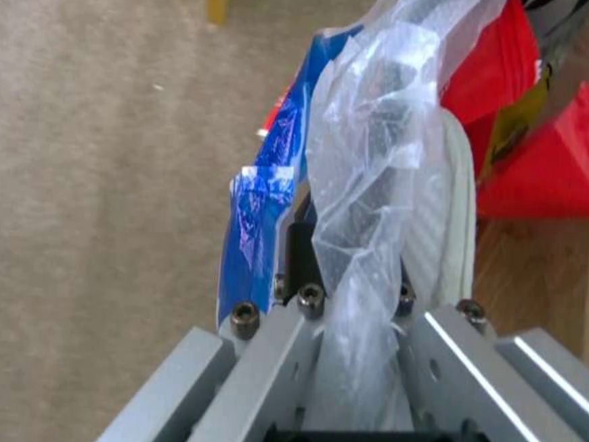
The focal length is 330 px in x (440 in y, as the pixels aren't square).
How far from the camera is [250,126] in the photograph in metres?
0.43

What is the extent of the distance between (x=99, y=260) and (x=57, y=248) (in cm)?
4.5

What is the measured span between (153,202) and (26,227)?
12.8cm

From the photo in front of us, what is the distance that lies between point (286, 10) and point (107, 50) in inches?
9.97

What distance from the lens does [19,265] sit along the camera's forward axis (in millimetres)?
346

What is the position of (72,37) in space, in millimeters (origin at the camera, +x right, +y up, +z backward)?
(-289, 179, -435)

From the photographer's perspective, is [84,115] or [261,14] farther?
[261,14]

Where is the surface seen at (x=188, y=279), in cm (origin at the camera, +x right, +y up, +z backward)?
(-11.5, -4.8, -36.5)

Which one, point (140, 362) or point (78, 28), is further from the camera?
point (78, 28)

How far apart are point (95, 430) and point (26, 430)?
5.7cm

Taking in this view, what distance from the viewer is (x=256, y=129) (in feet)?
1.42

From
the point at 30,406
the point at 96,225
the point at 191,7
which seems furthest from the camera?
the point at 191,7

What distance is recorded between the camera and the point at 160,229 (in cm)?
37.6

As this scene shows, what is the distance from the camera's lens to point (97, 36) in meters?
0.44

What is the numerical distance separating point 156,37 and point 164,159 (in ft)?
0.48

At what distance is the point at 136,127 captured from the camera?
410mm

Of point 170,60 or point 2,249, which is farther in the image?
point 170,60

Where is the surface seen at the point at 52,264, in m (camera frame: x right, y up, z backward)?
(-0.253, -0.034, -0.351)

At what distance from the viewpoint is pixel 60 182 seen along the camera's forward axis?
1.237 feet

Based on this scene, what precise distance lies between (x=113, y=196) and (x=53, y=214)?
6.2 centimetres

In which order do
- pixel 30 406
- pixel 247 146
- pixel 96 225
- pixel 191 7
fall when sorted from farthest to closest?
pixel 191 7 > pixel 247 146 > pixel 96 225 > pixel 30 406

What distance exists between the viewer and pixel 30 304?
0.34 m

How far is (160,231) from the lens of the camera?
37.5 cm
